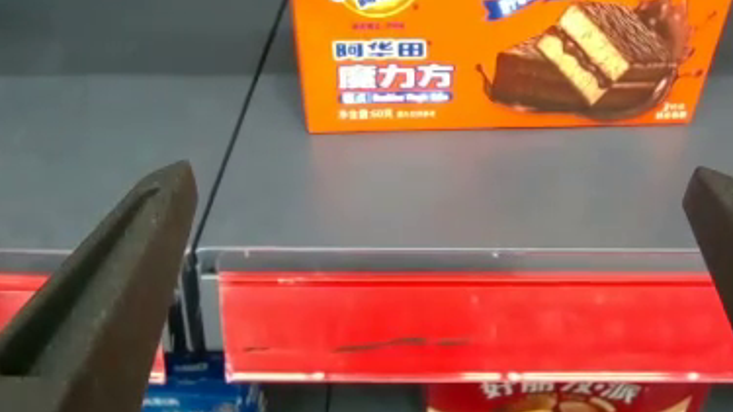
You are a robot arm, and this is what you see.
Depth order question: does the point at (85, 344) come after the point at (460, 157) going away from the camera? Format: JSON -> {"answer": false}
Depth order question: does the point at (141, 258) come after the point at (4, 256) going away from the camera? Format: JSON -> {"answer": false}
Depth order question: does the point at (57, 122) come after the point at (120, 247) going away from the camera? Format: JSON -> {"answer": true}
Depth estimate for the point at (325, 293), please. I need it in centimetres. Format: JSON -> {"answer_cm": 23.0}
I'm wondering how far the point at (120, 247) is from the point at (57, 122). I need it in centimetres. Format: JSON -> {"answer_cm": 23.6}
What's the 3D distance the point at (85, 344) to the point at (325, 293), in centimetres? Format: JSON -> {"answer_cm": 15.0}
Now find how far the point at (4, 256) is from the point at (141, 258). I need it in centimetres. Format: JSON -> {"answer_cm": 17.4}
